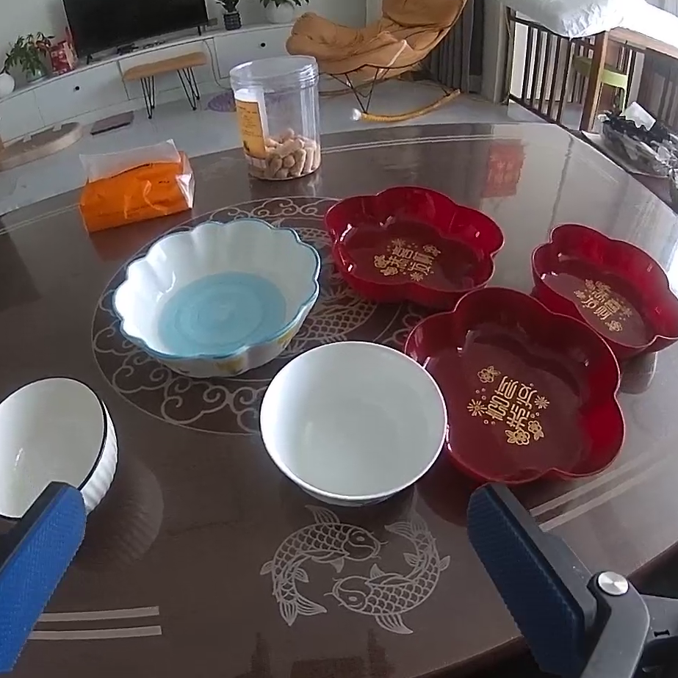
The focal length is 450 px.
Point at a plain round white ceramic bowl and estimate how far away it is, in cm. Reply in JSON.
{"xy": [352, 421], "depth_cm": 29.8}
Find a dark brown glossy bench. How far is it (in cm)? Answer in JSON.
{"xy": [195, 586], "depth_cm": 25.9}
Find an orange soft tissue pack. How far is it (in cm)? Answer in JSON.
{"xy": [136, 186], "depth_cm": 52.3}
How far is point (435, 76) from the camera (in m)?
2.299
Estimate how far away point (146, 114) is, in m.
2.381
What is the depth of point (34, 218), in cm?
61.4
